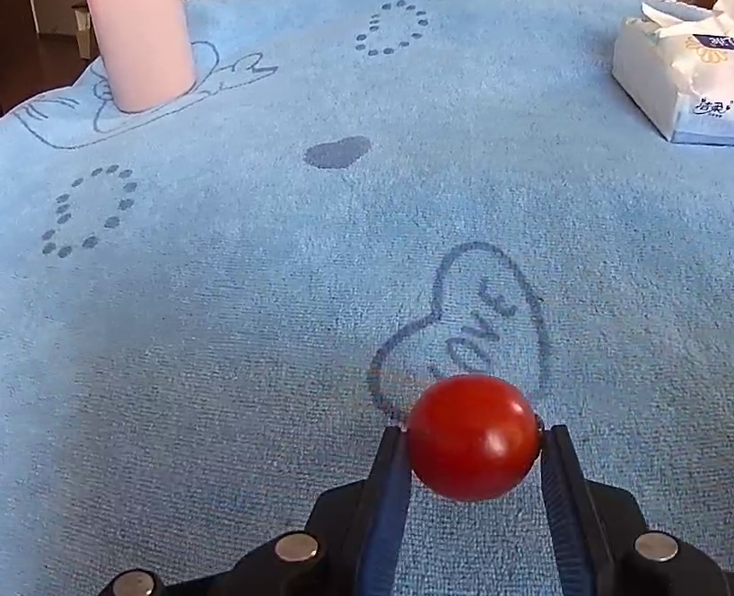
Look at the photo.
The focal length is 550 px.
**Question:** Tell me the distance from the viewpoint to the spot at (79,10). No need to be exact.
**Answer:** 2.58 metres.

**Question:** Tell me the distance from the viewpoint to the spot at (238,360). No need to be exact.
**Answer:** 0.18 metres.

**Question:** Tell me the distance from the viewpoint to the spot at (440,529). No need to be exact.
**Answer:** 0.14 metres.

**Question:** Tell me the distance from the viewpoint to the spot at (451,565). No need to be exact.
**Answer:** 0.13 metres.

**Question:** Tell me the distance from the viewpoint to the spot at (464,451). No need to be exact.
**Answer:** 0.11 metres.

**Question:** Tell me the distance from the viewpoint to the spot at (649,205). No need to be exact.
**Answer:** 0.22 metres.

